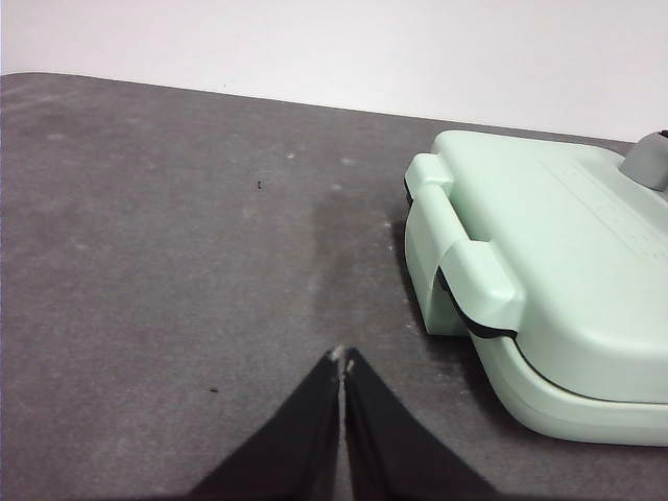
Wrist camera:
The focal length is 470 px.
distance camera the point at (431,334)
around 0.309 m
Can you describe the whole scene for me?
A pale green appliance with a rounded lid sits at the right side of a dark grey surface, partly cut off by the edge of the view. The rest of the surface is almost empty apart from a couple of tiny dark specks, and the background is plain white. Dark, blurry gripper fingers show at the bottom.
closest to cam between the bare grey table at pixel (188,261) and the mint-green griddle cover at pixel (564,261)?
the mint-green griddle cover
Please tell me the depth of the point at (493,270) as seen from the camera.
around 0.237 m
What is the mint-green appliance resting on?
A dark grey tabletop
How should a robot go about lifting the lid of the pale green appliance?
Grip it by the raised handle on the near side and lift slowly, taking care in case it is hot.
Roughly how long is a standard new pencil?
About 19 centimetres
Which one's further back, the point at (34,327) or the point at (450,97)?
the point at (450,97)
